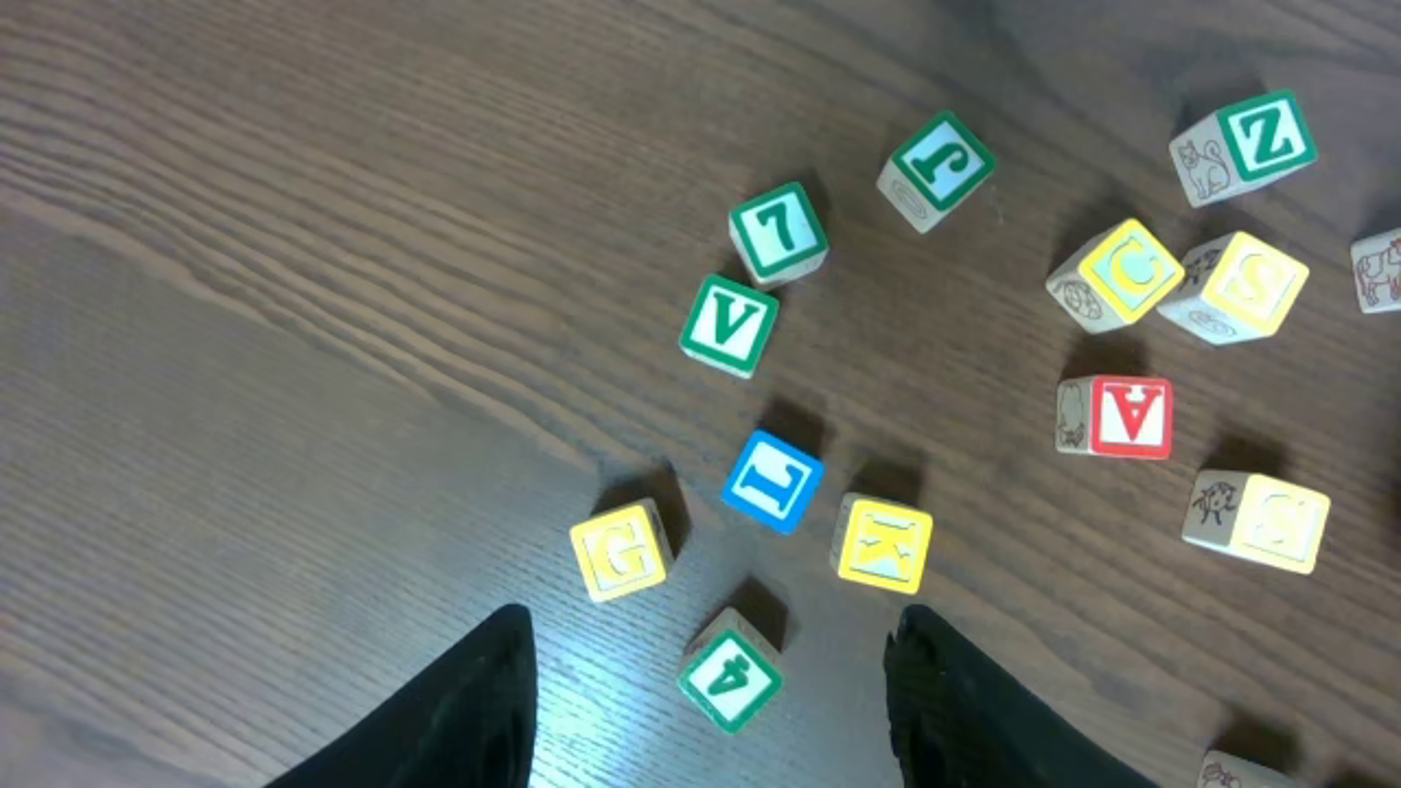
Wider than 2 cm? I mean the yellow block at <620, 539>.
Yes
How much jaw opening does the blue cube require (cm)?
Close to 2.9 cm.
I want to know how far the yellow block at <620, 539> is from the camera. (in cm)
It's about 26.6 cm away.
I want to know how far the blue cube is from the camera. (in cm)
It's about 26.4 cm away.
